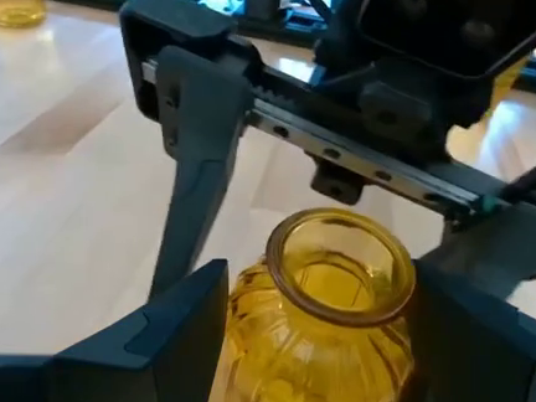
What's the distance from the claw tips to the yellow vase at (314, 367)? Tell me briefly.
The yellow vase at (314, 367) is located 0.9 inches from the end effector's fingertips.
